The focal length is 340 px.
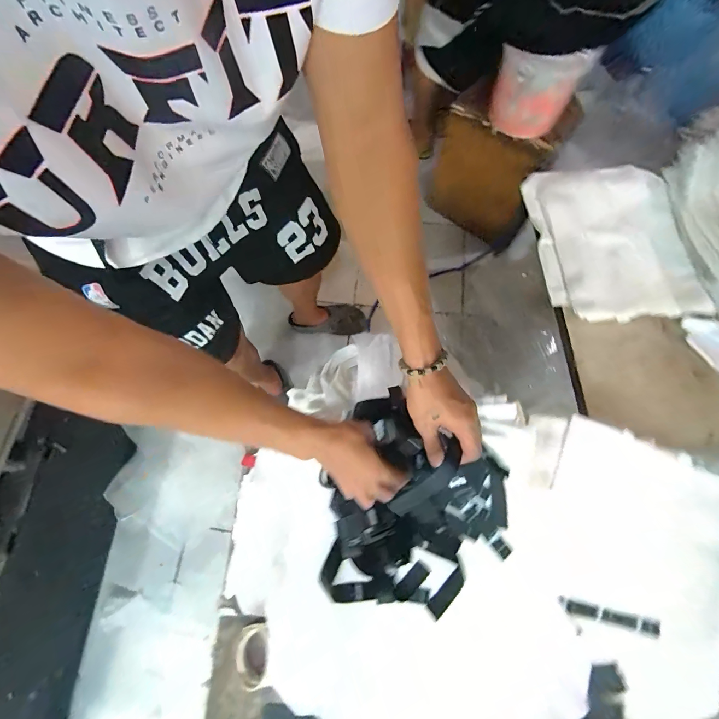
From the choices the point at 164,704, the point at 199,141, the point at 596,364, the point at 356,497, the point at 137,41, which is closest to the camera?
the point at 137,41

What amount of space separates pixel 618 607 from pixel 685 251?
83.6cm

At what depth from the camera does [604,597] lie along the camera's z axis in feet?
2.032

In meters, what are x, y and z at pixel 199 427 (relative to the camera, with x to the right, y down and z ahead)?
(-0.142, 0.060, 0.299)

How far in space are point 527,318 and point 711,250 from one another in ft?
1.370

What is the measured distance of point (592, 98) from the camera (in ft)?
4.934

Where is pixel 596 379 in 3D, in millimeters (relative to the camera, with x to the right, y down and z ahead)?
(550, 45, 798)

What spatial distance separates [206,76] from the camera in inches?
8.60

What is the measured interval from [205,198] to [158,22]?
167 millimetres

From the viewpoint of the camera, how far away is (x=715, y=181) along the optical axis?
0.799m

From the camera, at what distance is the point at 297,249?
670 millimetres

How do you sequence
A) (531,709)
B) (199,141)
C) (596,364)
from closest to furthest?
(199,141)
(531,709)
(596,364)

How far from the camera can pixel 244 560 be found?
2.005ft

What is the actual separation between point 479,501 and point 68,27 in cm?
64.9

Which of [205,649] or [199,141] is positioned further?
[205,649]

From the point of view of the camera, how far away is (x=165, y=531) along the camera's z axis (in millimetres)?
996

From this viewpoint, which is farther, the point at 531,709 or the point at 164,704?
the point at 164,704

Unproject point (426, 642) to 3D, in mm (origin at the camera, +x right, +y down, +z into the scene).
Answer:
(104, 443, 536)

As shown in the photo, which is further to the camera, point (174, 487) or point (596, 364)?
point (174, 487)

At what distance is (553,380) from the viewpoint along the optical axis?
0.995 metres

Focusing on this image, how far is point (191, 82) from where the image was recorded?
0.217 m

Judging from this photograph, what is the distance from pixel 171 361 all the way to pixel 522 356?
40.77 inches

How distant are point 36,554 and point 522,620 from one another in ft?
3.438
